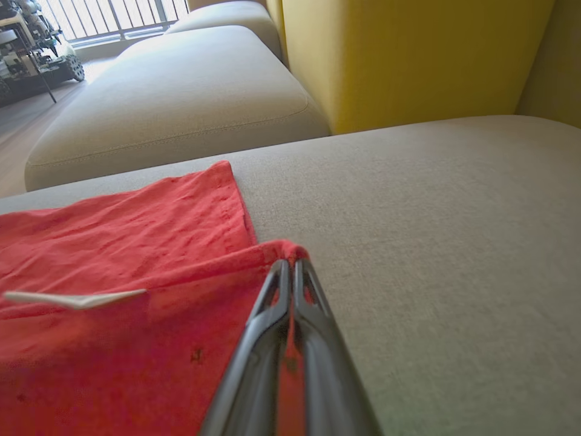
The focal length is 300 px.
### i need the depth for the point at [226, 166]
278 mm

### Estimate the distance between the camera and the point at [249, 60].
772 mm

### Give the depth of the point at [456, 199] relative to the camera.
228 mm

### Estimate how far the point at [249, 60] lies from the point at [226, 166] in the physical scene.
603 mm

### How far away from the viewer does the point at [361, 69] sit?
495 mm

### What's farther from the viewpoint: the point at [255, 28] or the point at [72, 265]?
the point at [255, 28]

### Let me know the depth of the point at [58, 51].
2401 mm

